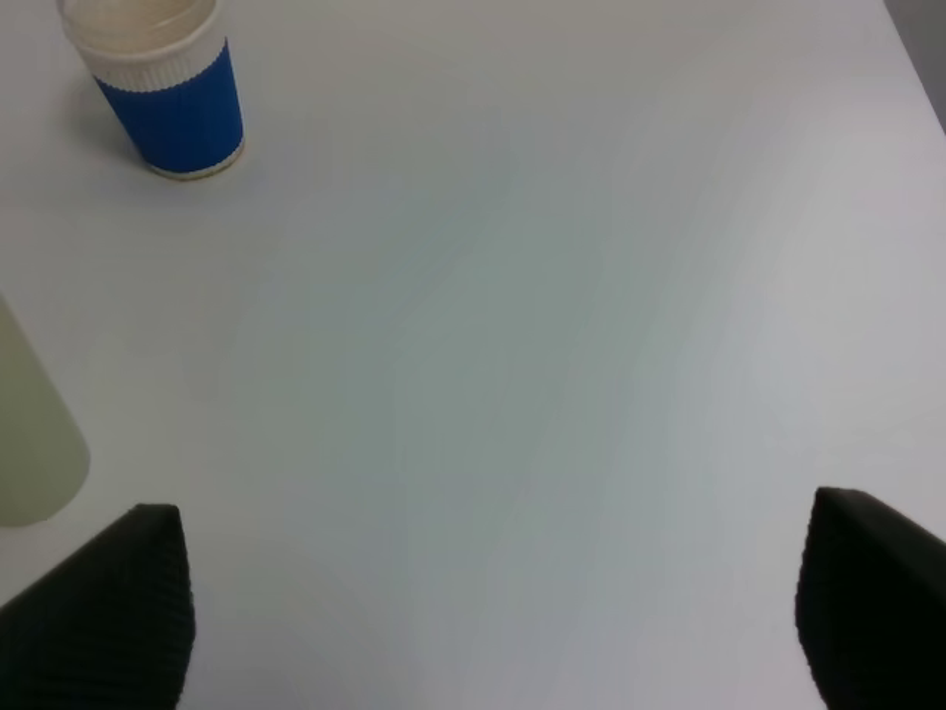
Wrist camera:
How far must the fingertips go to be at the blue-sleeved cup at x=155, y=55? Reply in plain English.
The gap between the jaw tips and the blue-sleeved cup at x=155, y=55 is about 369 mm.
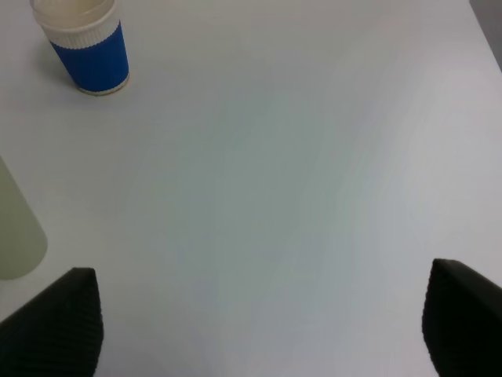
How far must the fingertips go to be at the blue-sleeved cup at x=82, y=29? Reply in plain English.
The gap between the jaw tips and the blue-sleeved cup at x=82, y=29 is about 369 mm.
